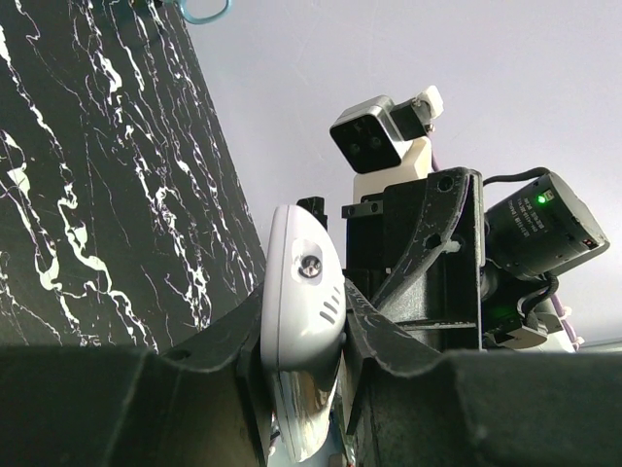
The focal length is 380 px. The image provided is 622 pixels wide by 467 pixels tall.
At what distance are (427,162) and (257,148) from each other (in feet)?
1.74

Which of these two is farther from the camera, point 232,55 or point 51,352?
point 232,55

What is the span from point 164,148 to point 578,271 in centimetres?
76.5

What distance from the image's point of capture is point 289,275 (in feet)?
0.28

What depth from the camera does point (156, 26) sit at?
0.53 meters

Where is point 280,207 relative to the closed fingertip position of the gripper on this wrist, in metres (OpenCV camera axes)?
(-0.007, -0.027, -0.049)

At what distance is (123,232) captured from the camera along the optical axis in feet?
1.22

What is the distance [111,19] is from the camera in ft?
1.42

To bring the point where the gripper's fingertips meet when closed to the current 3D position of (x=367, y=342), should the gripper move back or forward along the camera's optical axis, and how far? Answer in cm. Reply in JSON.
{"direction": "back", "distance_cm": 6.5}

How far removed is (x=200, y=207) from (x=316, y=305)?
0.48 meters

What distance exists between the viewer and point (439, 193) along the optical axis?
18.9cm

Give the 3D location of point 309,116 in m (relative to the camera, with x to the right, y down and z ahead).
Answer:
(-0.005, -0.224, 0.703)

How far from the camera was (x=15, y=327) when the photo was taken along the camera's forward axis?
25.2cm

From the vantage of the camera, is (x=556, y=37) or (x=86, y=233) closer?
(x=86, y=233)

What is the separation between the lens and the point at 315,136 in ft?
2.34

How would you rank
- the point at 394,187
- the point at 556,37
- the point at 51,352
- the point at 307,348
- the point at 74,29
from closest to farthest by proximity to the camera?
the point at 51,352, the point at 307,348, the point at 394,187, the point at 74,29, the point at 556,37

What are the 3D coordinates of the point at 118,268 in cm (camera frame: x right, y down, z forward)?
(-18.3, 2.9, 35.5)

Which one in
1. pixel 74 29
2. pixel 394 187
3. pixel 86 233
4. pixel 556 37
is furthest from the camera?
pixel 556 37

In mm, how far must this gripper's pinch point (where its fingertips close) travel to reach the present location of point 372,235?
121

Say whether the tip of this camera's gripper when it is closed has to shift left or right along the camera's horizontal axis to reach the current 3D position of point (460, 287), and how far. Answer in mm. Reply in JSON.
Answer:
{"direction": "right", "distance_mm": 75}

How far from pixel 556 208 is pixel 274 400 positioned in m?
0.21

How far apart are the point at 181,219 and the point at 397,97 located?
17.13 inches

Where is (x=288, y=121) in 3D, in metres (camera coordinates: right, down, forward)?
(-0.046, -0.218, 0.711)

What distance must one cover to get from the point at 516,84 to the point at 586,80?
0.11 meters

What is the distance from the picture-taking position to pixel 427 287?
18.3 centimetres

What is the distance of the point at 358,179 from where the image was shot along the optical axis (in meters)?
0.28

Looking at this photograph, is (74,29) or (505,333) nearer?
(505,333)
